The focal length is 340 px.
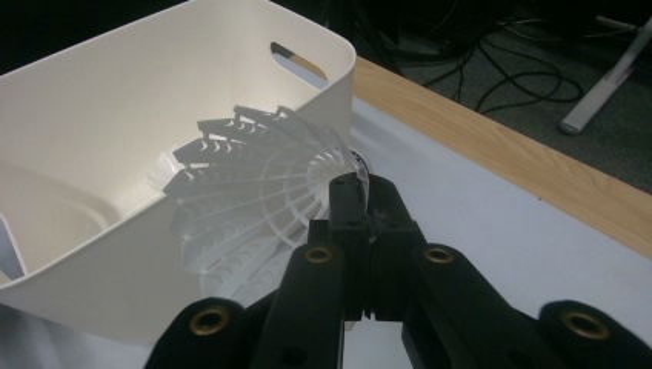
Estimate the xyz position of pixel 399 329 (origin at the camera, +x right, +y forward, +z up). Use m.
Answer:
(0.058, 0.261, -0.114)

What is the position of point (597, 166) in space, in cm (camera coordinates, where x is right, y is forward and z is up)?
(92.0, 112.1, 5.9)

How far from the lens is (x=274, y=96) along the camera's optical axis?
36.1 centimetres

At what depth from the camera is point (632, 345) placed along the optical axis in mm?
51

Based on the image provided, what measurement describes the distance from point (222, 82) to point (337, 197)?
12.35 inches

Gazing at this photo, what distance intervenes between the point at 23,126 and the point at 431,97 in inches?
17.21

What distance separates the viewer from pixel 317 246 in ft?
0.250

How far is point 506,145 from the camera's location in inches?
15.70

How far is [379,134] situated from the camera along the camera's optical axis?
392 mm

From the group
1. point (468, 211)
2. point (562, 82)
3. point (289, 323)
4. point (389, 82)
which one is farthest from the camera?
point (562, 82)

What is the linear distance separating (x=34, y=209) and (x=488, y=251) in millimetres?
386

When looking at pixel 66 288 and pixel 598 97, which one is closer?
pixel 66 288

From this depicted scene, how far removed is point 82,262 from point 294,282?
14.2cm

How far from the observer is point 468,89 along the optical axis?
1.413 meters

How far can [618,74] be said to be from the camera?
131.1 cm

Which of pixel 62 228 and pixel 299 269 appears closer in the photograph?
pixel 299 269

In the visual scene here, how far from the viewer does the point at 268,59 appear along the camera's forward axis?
338 mm

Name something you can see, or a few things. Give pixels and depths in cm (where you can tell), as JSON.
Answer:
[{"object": "shuttlecock", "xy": [246, 200]}, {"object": "bin wall", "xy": [114, 154], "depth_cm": 32.6}]
